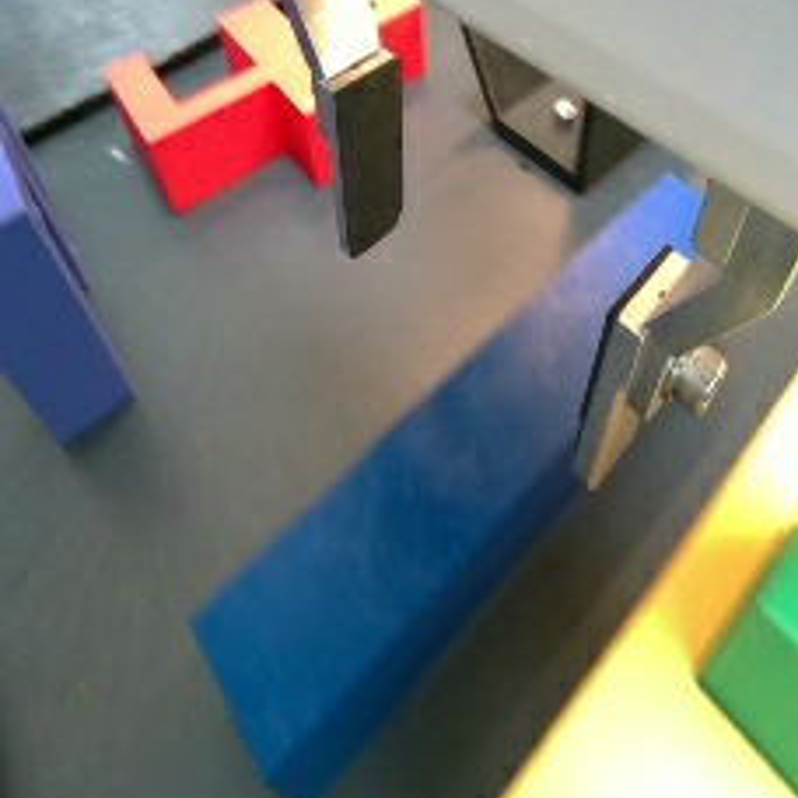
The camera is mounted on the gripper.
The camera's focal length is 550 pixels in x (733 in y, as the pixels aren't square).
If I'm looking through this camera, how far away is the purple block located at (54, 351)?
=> 18.9 cm
